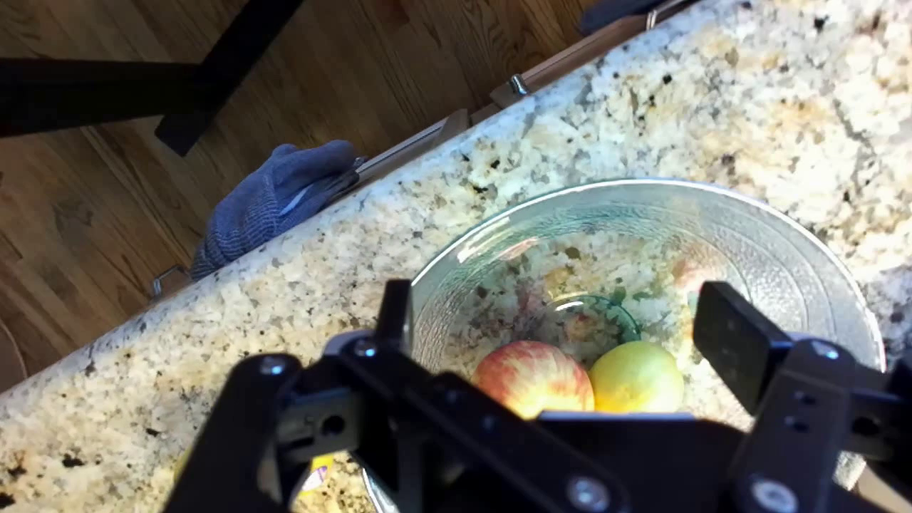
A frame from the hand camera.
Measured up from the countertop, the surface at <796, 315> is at 6 cm.
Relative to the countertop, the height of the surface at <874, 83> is 0 cm.
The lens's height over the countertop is 35 cm.
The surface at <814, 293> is 8 cm above the countertop.
